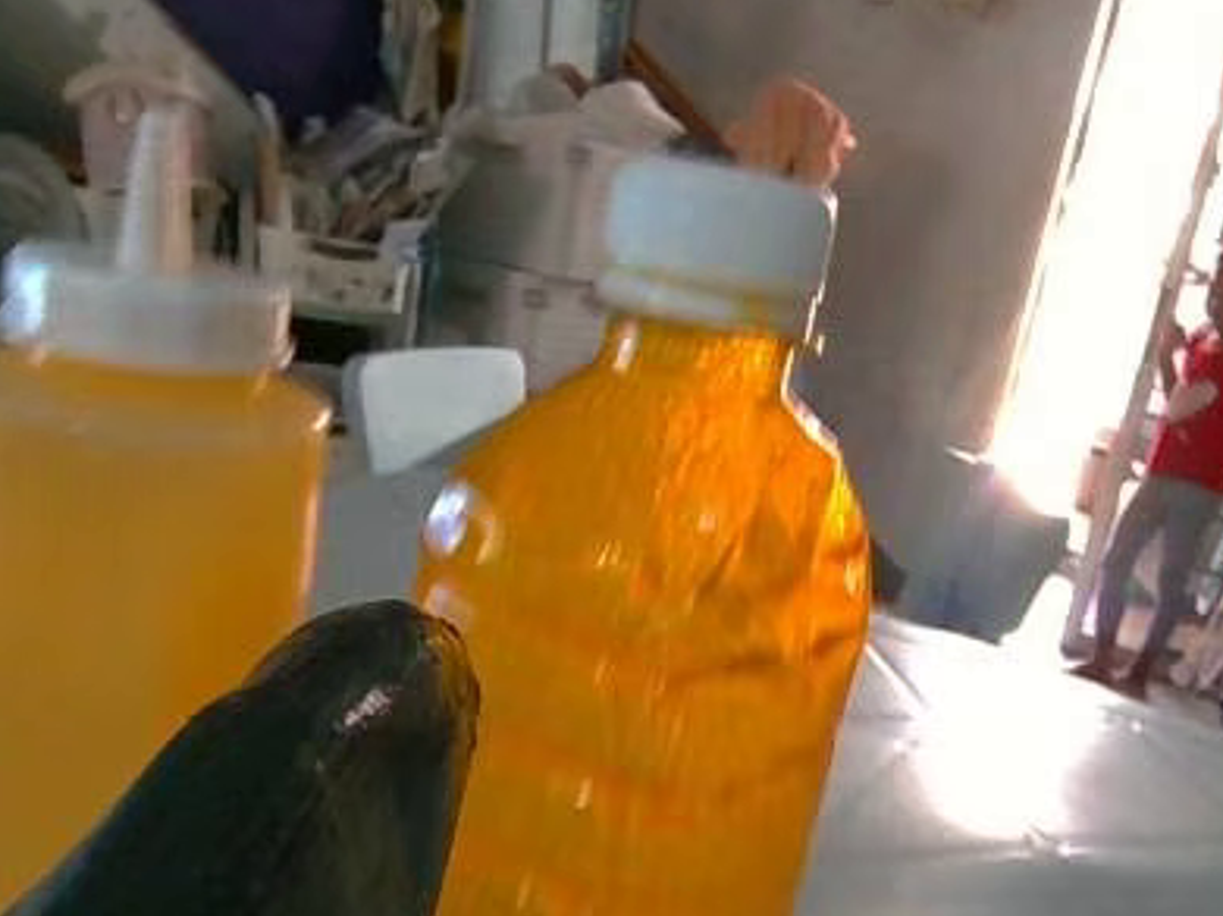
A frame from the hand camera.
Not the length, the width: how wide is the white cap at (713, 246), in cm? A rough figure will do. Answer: Around 2 cm.
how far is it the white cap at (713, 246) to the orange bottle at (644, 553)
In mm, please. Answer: Around 39 mm.
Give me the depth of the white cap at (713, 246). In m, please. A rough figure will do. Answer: Around 0.16 m.
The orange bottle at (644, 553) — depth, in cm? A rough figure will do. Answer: Around 15 cm.
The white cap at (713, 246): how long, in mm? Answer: Around 28 mm.
